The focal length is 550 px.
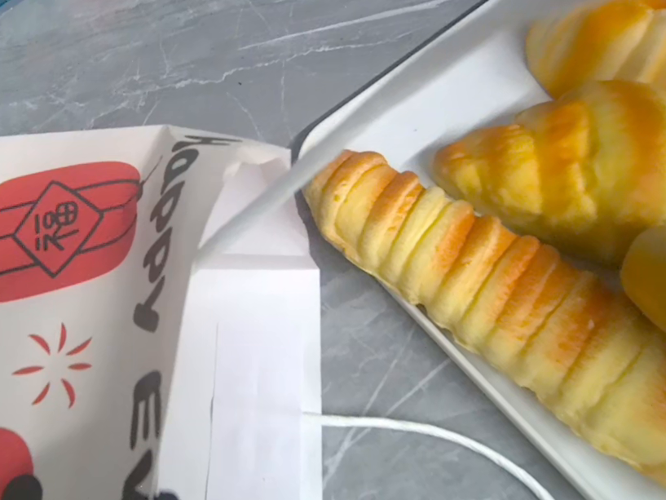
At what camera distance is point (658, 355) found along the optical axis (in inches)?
9.18

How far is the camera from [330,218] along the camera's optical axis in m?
0.259

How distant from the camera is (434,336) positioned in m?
0.264

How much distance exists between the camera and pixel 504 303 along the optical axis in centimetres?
24.2

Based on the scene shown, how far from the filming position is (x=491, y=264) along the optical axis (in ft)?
0.810

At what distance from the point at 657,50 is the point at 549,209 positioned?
0.276 feet

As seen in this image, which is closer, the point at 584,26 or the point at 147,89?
the point at 584,26

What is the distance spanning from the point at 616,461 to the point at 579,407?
0.031 m

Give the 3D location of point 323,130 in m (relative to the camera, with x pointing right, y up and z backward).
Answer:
(-0.008, 0.062, -0.311)

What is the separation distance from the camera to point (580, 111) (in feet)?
0.885

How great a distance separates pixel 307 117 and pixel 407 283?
0.119 metres

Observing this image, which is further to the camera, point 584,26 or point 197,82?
point 197,82

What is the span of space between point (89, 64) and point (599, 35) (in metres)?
0.285

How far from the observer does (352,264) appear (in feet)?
0.935

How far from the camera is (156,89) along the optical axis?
33.4cm

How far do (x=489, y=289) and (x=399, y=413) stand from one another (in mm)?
61

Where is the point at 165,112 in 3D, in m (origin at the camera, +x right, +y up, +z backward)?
(-0.104, 0.080, -0.326)

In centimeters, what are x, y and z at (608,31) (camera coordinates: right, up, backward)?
(11.7, 9.4, -29.4)

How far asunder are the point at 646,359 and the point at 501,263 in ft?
0.167

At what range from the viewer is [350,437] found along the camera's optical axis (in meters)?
0.250
